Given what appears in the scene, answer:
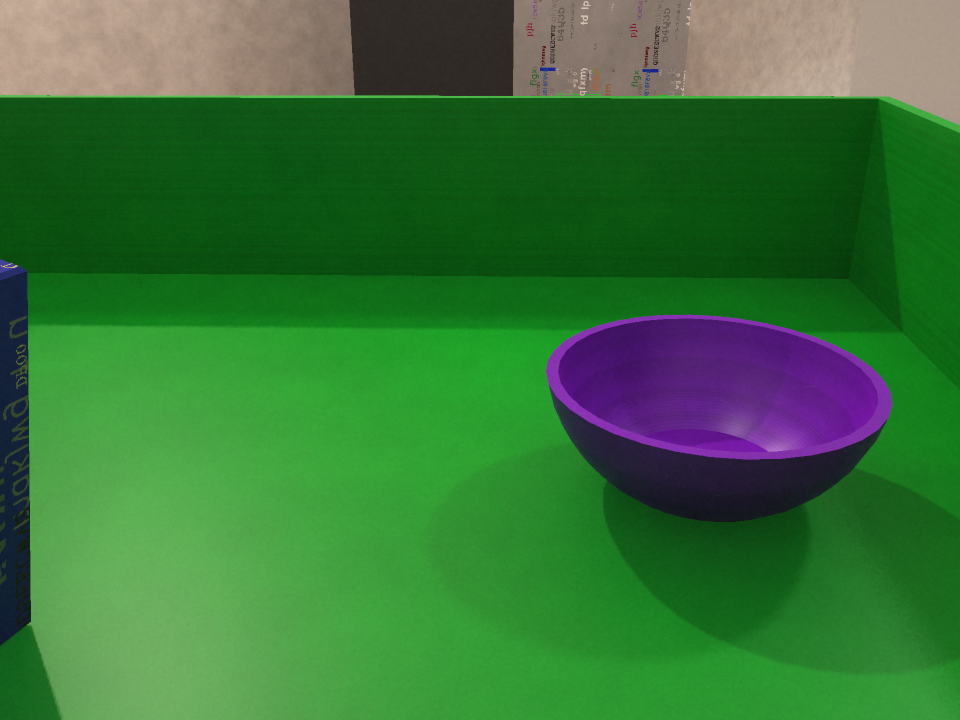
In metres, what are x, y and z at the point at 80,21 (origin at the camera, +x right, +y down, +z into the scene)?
(-1.246, -1.056, 2.902)

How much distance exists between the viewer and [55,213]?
381mm

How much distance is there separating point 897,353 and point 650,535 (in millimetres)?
145

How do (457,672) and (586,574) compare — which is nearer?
(457,672)

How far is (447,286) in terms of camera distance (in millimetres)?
375

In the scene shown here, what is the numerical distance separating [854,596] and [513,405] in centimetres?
11.3

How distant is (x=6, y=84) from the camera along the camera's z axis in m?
2.852

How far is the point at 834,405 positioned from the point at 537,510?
3.18 inches

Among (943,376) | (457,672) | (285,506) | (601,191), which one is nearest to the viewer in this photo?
(457,672)

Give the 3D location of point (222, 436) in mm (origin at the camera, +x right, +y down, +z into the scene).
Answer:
(-72, 21, 261)

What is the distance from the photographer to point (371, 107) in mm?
360

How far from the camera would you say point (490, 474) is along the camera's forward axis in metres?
0.242

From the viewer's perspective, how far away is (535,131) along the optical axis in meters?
0.361

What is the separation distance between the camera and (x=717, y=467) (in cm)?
19.2

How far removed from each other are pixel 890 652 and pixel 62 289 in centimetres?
32.5

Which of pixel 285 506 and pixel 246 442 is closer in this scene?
pixel 285 506

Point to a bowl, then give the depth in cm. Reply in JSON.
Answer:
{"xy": [716, 409], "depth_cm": 25.8}

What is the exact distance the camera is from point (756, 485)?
195 millimetres
